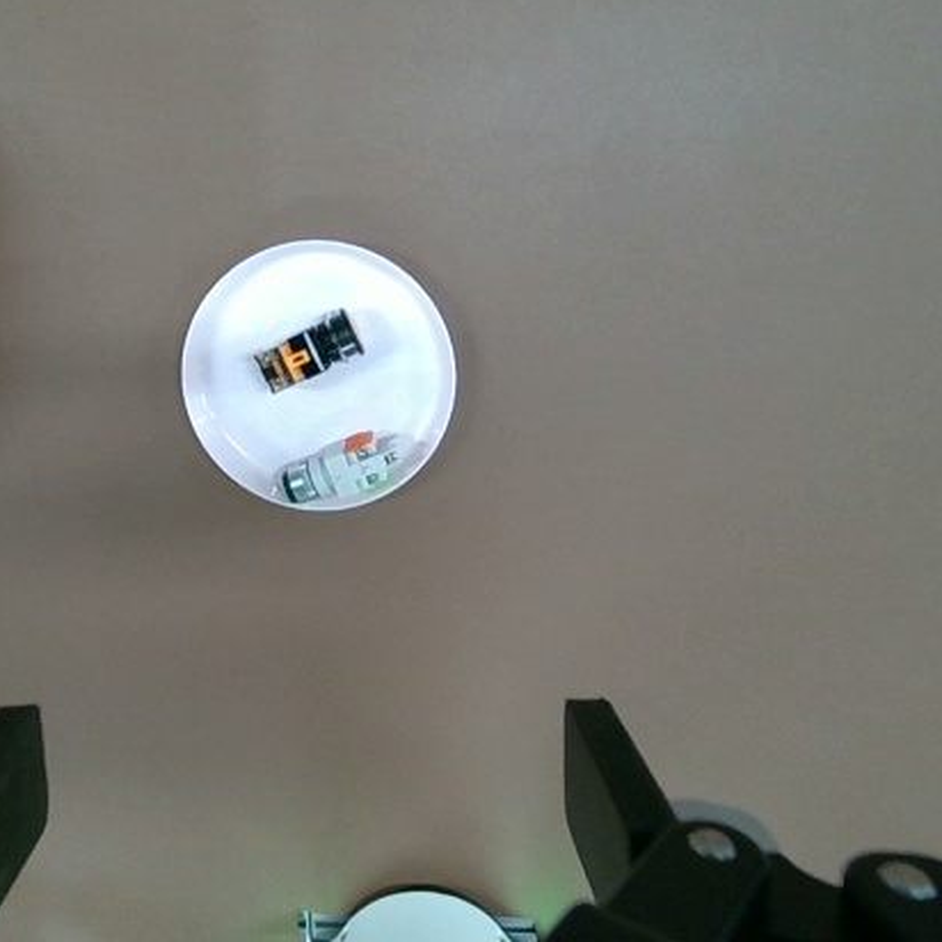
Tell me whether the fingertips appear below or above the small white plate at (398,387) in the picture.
below
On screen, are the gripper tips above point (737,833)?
yes
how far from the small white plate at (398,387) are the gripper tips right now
about 0.44 m
